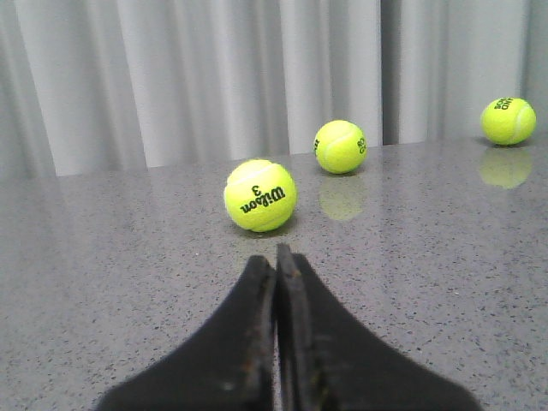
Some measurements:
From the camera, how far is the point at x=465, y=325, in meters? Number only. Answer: 0.248
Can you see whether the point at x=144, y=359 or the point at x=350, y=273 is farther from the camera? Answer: point at x=350, y=273
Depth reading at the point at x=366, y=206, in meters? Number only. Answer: 0.433
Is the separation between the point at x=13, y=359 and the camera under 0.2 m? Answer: No.
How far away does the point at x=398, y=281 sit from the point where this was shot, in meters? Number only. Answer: 0.297
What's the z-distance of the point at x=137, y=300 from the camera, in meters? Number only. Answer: 0.307
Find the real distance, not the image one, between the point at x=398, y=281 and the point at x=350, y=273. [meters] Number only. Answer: 0.035
